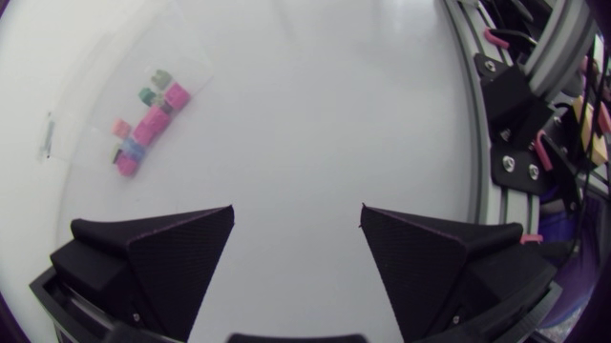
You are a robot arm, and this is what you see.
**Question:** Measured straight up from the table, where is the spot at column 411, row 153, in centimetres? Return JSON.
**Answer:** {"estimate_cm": 0.0}

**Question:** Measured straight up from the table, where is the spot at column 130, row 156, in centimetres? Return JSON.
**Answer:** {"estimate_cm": 2.5}

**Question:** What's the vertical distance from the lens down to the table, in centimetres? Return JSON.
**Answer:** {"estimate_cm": 20.0}

